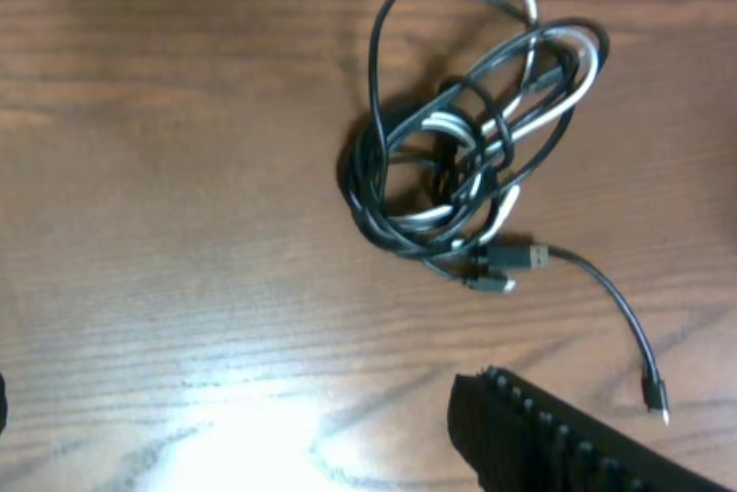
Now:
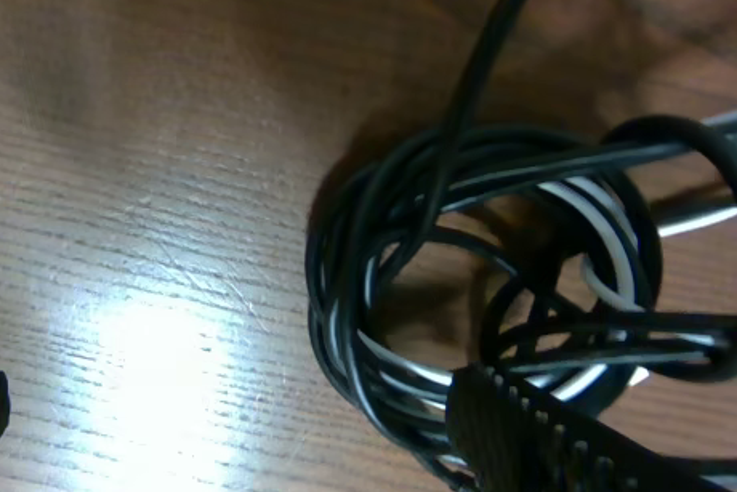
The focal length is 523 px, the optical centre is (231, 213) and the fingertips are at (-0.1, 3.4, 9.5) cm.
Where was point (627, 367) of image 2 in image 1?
[487, 169]
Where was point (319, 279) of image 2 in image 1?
[353, 202]
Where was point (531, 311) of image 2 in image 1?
[448, 177]
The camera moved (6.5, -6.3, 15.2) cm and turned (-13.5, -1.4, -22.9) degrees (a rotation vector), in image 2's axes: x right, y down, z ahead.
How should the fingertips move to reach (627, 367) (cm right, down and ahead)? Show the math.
Match in image 1: (487, 169)
Lens distortion: small
Without the rotation = (487, 169) rotated by (13.5, 1.4, 22.9) degrees = (531, 155)
Disparity in y = 155 − 367 = -212 px
Pixels from centre = 155 − 213 = -58 px
Depth = (focal length × move down − pixels from centre × move ahead) / disparity = (523 × (-6.3) − (-58) × 15.2) / (-212) = (-3294.9 − (-881.6)) / (-212) = -2413.3 / (-212) = 11.4 cm
Right of the camera ≈ 8.8 cm
Down from the camera ≈ 3.4 cm
From the fingertips = (right, down, depth) − fingertips = (8.8, 3.4, 11.4) − (-0.1, 3.4, 9.5) = (8.9, 0.0, 1.9) cm
Would the fingertips close on that exact spot? no
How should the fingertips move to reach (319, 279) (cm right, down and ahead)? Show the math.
Match in image 1: (353, 202)
Lens distortion: small
Without the rotation = (353, 202) rotated by (13.5, 1.4, 22.9) degrees = (388, 132)
Disparity in y = 132 − 279 = -147 px
Pixels from centre = 132 − 213 = -81 px
Depth = (focal length × move down − pixels from centre × move ahead) / disparity = (523 × (-6.3) − (-81) × 15.2) / (-147) = (-3294.9 − (-1231.2)) / (-147) = -2063.7 / (-147) = 14.0 cm
Right of the camera = (x − centre x) × depth / focal length = (319 − 231) × 14.0 / 523 = 2.4 cm
Down from the camera = (y − centre y) × depth / focal length = (279 − 213) × 14.0 / 523 = 1.8 cm
From the fingertips = (right, down, depth) − fingertips = (2.4, 1.8, 14.0) − (-0.1, 3.4, 9.5) = (2.5, -1.6, 4.5) cm
Would the fingertips close on that exact spot? no
